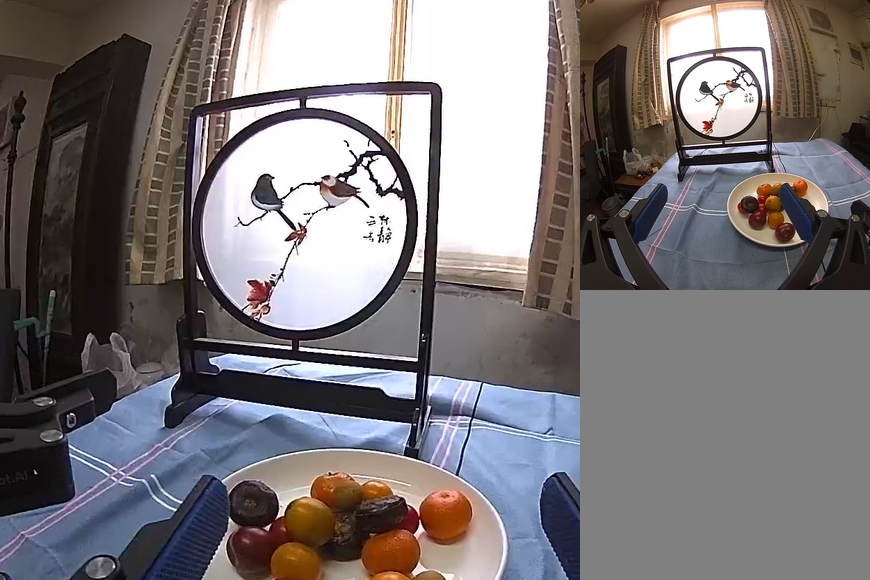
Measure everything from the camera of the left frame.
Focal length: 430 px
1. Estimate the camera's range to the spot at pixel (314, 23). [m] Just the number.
1.330
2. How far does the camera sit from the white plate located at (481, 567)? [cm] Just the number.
24.2
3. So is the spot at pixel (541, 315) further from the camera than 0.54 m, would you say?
yes
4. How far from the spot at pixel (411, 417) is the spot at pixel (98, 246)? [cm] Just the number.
145.5
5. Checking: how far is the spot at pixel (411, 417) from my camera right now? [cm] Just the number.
50.1
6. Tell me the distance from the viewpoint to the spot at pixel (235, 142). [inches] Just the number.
22.0
